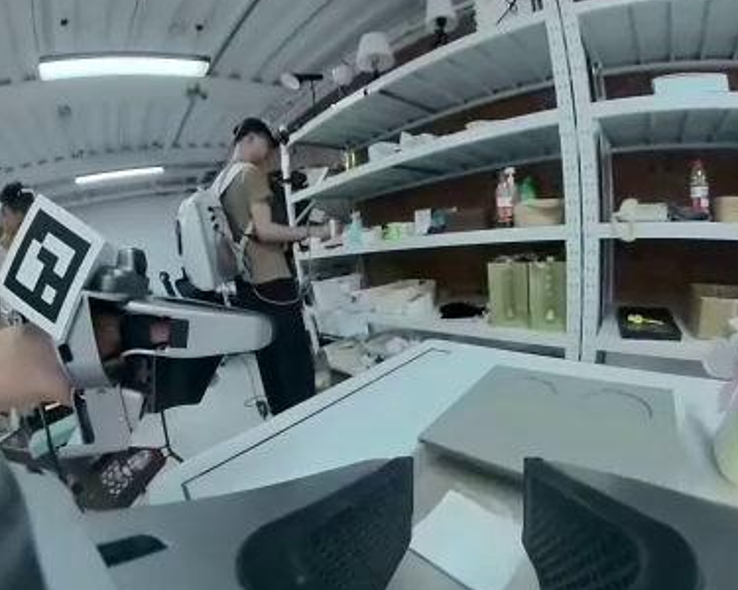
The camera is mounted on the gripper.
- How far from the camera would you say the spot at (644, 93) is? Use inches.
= 35.7
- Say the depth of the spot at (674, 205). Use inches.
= 25.7
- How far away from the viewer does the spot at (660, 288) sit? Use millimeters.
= 1031
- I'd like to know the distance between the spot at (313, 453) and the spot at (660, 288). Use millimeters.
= 1672
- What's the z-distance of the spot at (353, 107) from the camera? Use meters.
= 1.629
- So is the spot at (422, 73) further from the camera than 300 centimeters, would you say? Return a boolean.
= False
